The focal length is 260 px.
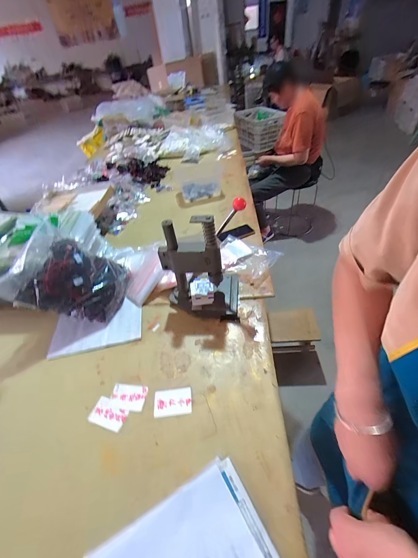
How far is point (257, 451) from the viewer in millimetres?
546

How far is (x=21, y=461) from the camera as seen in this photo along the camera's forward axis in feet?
1.928

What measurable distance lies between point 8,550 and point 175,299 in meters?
0.634

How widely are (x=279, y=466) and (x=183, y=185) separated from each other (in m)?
1.479

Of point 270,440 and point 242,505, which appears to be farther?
point 270,440

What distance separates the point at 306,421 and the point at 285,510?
33.81 inches

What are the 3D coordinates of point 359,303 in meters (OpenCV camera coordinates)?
(0.211, 0.034, 0.362)

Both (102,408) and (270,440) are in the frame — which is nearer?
(270,440)

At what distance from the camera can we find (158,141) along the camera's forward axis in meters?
2.238

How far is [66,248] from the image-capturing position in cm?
80.5

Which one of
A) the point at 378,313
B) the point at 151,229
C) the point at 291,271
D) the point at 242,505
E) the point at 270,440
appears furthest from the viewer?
the point at 291,271

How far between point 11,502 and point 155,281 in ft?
2.049

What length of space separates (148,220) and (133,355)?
0.832 metres

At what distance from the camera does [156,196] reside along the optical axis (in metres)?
1.516

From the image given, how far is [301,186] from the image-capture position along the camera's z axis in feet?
6.964

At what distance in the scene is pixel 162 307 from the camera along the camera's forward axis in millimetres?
874

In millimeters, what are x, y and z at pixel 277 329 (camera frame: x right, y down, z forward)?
(361, 270, 1369)

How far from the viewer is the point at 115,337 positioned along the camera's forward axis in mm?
788

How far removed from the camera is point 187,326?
80.4cm

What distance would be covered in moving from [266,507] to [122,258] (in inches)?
35.46

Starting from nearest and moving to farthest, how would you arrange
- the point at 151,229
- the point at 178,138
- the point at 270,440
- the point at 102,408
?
the point at 270,440 < the point at 102,408 < the point at 151,229 < the point at 178,138

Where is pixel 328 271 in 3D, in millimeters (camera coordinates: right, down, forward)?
(1089, -64, 2348)
